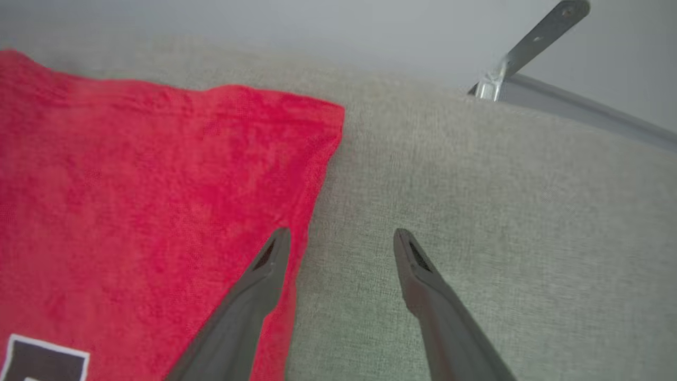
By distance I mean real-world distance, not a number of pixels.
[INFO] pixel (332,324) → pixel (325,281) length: 0.023 meters
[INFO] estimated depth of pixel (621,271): 0.173 meters
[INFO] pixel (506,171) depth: 0.175 meters
